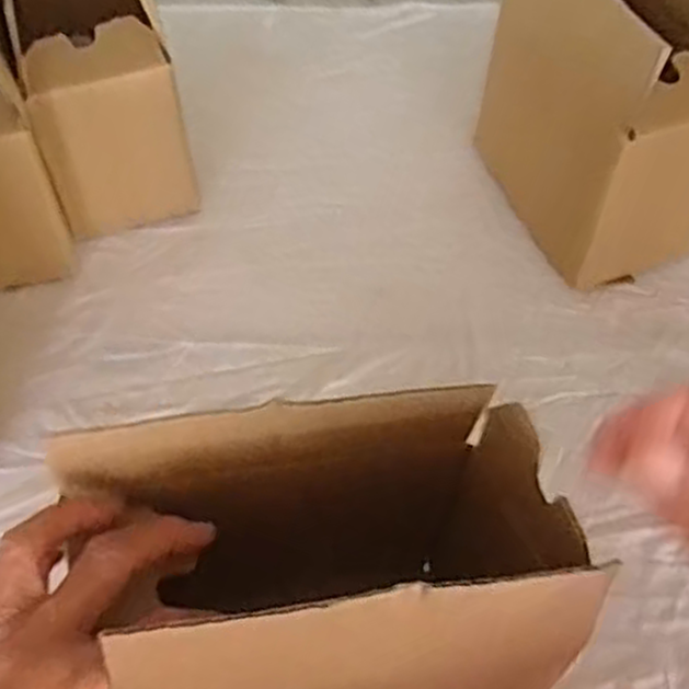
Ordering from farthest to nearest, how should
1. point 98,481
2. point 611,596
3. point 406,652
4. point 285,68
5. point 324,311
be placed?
point 285,68, point 324,311, point 611,596, point 98,481, point 406,652

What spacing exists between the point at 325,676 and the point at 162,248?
1.266ft

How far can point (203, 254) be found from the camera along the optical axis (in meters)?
0.61

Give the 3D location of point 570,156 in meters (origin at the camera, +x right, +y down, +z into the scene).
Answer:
(0.138, -0.113, 0.557)

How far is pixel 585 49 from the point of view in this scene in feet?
1.71

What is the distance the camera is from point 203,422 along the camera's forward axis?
0.32 m

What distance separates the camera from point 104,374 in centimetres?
54.7

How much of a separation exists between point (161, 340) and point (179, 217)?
10.8cm

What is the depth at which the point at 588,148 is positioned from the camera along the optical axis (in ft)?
1.75

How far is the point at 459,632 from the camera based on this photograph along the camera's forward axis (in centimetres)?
28.9

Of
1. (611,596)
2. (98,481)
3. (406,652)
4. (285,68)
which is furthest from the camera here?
(285,68)

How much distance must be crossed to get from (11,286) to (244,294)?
16.1 cm

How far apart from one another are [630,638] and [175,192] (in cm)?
41.0

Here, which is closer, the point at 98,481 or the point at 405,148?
the point at 98,481

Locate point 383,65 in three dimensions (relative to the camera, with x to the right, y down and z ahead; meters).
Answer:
(0.032, -0.230, 0.766)

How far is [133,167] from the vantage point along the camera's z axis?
0.60 m

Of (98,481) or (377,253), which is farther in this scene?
(377,253)

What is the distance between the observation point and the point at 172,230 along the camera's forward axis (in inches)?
24.61

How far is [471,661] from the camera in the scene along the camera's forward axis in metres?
0.31

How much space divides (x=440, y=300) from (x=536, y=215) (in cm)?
9.3

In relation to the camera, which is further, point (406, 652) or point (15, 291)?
point (15, 291)

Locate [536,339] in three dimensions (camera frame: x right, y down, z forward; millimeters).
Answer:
(121, -2, 563)

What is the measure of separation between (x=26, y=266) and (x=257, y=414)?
0.34m
